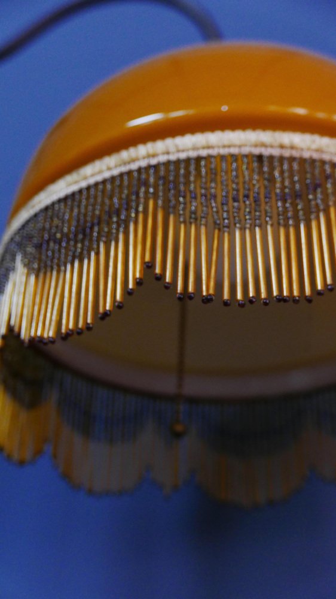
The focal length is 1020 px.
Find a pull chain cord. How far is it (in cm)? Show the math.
Position in the image: (180, 372)
Edges: (178, 437), (183, 299)
Size in the image = √((183 − 178)² + (437 − 299)²) = 138 px
Real size ≈ 8.5 cm
Depth = focal length × real size / size in the image = 1020 × 8.5 / 138 = 62.8 cm
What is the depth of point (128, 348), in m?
0.62
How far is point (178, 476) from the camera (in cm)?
64.5
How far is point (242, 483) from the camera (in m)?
0.64
